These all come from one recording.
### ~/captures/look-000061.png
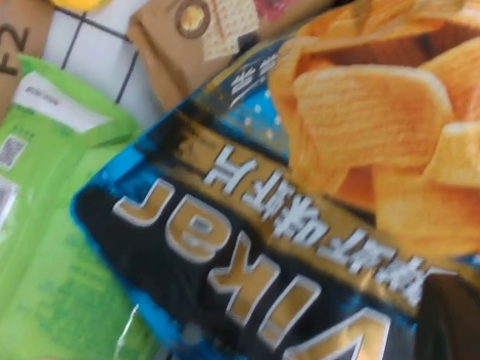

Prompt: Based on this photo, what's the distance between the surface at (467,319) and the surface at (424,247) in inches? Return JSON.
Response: {"result_in": 4.2}

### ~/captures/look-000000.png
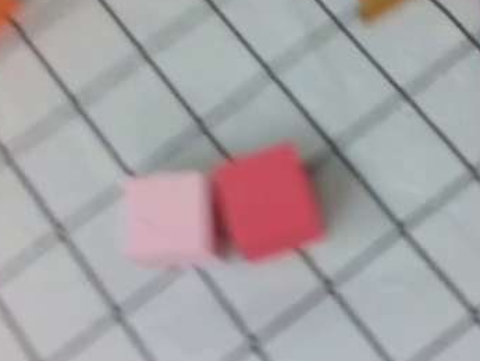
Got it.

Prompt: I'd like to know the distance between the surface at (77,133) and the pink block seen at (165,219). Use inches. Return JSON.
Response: {"result_in": 3.2}

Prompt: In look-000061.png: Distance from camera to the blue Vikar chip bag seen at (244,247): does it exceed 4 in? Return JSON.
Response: {"result": true}

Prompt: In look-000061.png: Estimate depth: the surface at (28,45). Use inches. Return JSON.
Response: {"result_in": 12.6}

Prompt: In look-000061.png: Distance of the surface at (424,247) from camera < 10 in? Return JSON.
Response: {"result": true}

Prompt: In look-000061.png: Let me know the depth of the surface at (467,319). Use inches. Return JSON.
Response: {"result_in": 3.6}

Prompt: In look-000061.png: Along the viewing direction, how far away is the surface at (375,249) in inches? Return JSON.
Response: {"result_in": 8.0}

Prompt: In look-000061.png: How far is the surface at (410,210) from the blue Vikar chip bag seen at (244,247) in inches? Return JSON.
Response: {"result_in": 2.4}

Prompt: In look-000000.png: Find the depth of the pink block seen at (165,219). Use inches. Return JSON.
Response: {"result_in": 13.6}

